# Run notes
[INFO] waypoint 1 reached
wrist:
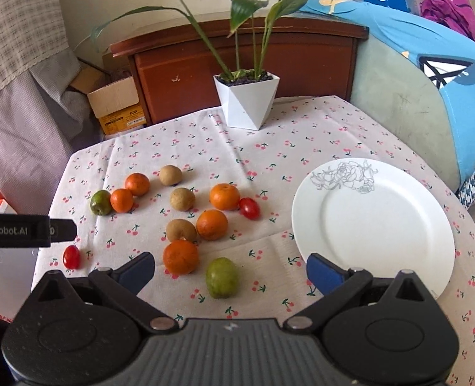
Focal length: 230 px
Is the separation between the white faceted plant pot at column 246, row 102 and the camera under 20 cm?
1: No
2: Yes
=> 1: No
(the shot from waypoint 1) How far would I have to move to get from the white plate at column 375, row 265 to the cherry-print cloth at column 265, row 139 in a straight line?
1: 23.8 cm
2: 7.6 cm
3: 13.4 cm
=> 1: 23.8 cm
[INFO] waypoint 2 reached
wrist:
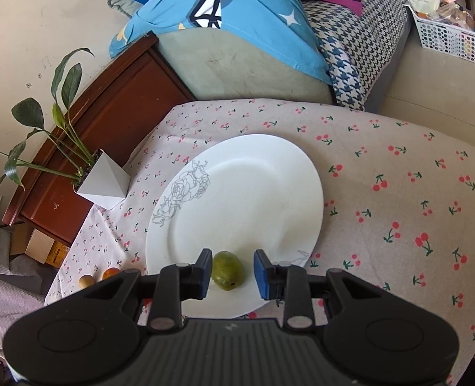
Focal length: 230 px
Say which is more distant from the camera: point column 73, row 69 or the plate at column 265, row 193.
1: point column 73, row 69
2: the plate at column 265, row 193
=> 1: point column 73, row 69
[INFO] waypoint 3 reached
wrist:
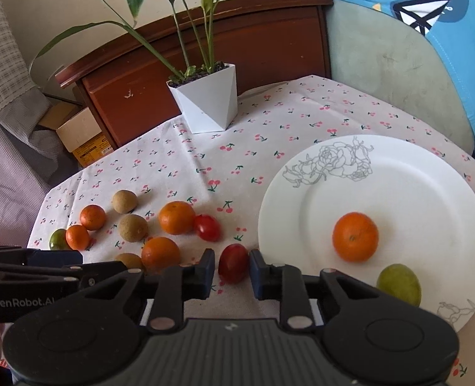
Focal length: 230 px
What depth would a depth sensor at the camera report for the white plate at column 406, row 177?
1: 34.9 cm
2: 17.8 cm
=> 2: 17.8 cm
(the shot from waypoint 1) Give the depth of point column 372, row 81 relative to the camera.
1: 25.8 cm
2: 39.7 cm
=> 2: 39.7 cm
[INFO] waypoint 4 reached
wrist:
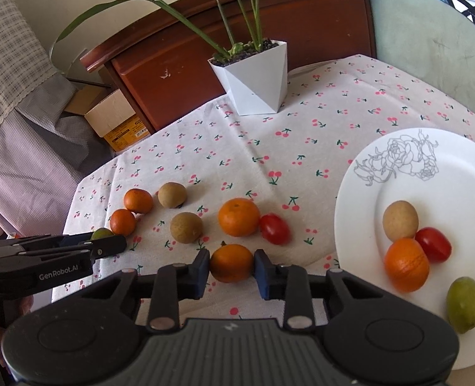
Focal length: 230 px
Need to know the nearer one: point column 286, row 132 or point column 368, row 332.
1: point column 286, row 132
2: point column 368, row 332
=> 2: point column 368, row 332
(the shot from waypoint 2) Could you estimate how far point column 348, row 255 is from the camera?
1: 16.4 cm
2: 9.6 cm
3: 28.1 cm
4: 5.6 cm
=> 1: 16.4 cm
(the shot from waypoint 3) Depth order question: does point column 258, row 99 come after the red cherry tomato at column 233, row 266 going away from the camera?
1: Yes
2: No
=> 1: Yes
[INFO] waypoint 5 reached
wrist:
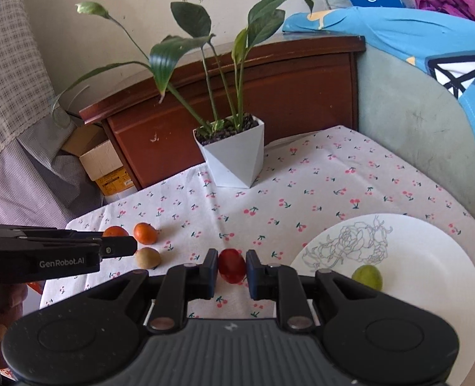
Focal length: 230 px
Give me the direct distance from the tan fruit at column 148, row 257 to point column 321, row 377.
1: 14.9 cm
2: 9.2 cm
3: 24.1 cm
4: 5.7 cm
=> 3: 24.1 cm
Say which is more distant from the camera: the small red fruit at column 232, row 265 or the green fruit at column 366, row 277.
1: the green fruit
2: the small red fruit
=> 1: the green fruit
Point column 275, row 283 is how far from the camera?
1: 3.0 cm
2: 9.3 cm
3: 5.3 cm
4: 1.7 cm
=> 2: 9.3 cm
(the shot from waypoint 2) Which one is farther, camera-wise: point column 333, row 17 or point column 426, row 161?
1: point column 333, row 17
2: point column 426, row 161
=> 1: point column 333, row 17
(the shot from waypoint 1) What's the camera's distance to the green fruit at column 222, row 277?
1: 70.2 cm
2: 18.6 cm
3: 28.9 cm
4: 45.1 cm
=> 2: 18.6 cm
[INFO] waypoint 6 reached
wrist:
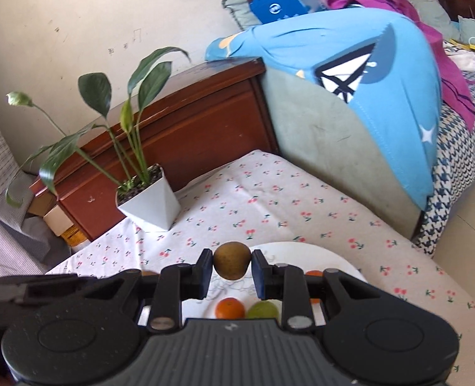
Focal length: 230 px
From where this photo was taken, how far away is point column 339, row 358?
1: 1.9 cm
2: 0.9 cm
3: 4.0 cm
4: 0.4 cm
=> 3: 4.0 cm
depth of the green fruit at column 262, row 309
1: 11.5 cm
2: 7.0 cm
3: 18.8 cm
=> 3: 18.8 cm
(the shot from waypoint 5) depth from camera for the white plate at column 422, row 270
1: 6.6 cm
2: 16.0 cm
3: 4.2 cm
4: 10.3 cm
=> 2: 16.0 cm
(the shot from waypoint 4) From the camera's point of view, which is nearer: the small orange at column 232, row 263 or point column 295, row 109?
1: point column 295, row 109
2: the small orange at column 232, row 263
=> 2: the small orange at column 232, row 263
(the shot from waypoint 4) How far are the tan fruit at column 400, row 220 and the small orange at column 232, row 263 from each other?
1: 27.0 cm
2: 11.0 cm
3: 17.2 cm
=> 2: 11.0 cm
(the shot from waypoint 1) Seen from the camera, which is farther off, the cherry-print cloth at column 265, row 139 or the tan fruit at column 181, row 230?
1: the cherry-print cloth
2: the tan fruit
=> 1: the cherry-print cloth
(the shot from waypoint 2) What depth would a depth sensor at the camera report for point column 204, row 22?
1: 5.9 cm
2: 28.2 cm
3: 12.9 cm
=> 2: 28.2 cm
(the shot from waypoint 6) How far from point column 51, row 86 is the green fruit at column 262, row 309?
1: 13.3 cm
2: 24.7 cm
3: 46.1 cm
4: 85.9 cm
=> 4: 85.9 cm
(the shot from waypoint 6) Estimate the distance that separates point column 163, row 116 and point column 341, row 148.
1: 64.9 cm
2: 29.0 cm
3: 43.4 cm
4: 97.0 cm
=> 2: 29.0 cm
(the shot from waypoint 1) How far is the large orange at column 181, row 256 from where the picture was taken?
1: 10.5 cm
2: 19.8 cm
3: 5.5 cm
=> 2: 19.8 cm
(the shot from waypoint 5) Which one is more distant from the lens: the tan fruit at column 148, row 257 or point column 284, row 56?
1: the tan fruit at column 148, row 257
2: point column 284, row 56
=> 2: point column 284, row 56
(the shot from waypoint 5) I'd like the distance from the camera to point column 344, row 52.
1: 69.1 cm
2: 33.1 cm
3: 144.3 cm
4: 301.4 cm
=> 2: 33.1 cm
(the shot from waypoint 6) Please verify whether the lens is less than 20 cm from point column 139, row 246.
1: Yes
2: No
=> 2: No
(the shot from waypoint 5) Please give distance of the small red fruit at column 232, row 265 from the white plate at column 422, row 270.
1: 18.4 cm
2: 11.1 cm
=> 1: 18.4 cm
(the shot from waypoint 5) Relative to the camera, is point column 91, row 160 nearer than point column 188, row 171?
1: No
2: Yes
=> 1: No
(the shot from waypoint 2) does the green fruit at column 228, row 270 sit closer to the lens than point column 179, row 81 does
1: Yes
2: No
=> 1: Yes
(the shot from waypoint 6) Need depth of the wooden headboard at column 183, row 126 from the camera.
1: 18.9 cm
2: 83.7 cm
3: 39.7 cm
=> 3: 39.7 cm
